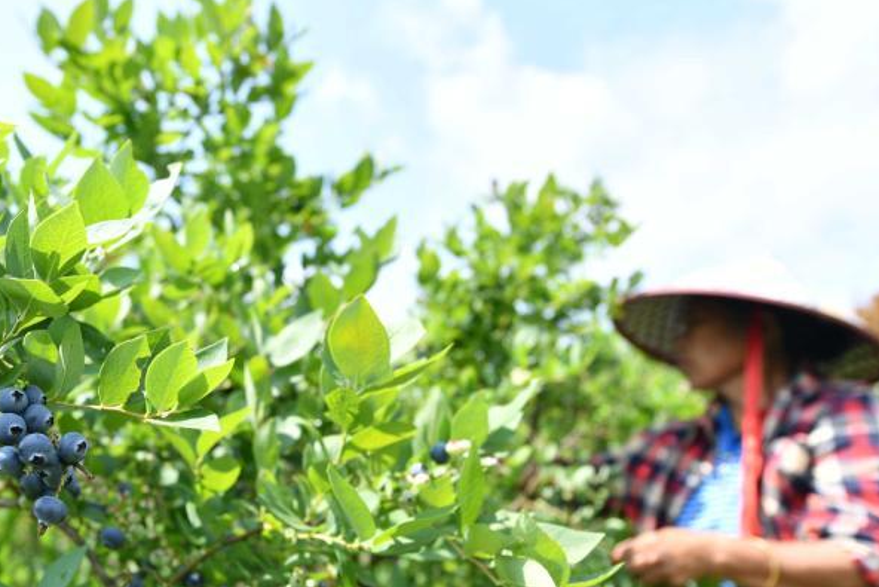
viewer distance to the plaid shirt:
1.4 m
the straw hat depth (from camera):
1.5 m
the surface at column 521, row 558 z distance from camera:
0.8 m
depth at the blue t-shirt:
1.5 m
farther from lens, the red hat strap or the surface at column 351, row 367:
The red hat strap
